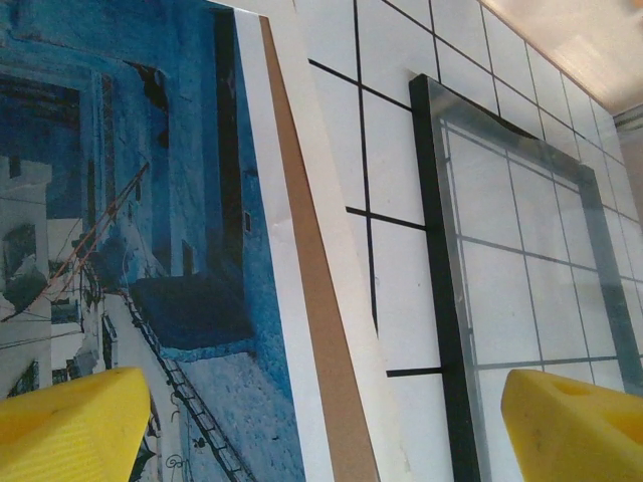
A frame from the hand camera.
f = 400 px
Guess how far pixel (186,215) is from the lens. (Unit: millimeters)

185 mm.

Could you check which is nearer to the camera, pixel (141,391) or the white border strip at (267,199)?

Pixel (141,391).

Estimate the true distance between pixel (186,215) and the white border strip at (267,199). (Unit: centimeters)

4.6 cm.

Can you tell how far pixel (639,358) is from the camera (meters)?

0.485 m.

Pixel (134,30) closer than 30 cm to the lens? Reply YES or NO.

YES.

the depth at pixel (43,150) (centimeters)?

15.6 cm.

